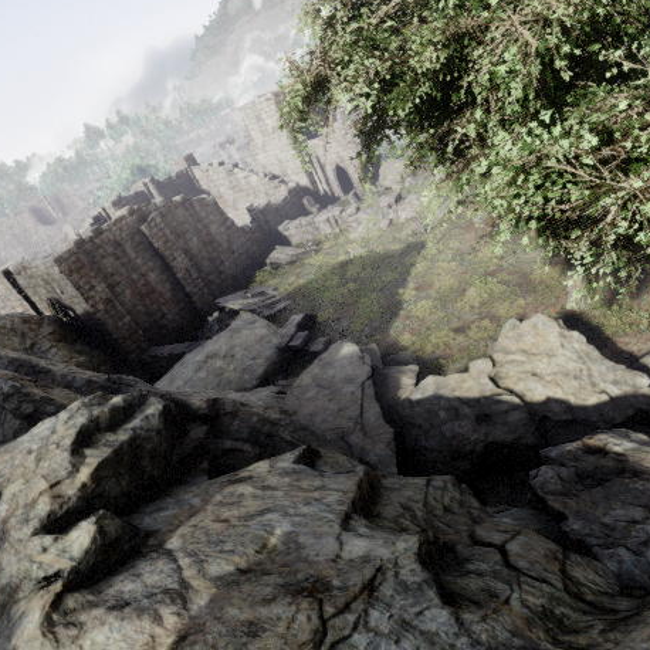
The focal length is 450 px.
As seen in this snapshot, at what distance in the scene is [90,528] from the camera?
4.98m

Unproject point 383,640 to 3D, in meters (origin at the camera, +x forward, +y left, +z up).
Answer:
(2.96, -0.40, -2.10)

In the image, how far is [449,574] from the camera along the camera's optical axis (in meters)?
3.65

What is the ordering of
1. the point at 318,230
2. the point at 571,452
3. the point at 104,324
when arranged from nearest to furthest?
the point at 571,452, the point at 104,324, the point at 318,230

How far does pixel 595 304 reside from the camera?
12503 mm

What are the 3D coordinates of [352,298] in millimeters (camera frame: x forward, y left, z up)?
(21414, -1381, 1232)

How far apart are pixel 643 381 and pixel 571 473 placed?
424 centimetres

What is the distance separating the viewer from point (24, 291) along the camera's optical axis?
25.0 m

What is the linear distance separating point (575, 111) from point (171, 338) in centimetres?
2427

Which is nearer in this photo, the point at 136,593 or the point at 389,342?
the point at 136,593

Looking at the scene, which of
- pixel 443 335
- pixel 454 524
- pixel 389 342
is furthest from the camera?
pixel 389 342

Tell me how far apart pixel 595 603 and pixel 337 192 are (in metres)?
41.2

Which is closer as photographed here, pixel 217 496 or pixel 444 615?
pixel 444 615

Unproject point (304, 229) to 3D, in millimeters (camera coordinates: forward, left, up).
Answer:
(33039, 1342, 6868)

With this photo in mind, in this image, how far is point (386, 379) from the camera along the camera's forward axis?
42.2 feet

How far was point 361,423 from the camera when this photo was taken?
1082 centimetres

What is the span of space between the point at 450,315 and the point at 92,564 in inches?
532

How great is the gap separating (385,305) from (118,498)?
14.2m

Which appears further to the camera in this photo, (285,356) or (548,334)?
(285,356)

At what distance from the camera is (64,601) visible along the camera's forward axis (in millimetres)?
4235

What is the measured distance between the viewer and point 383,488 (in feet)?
17.4

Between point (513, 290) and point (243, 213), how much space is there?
30219mm

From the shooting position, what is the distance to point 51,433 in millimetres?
7271
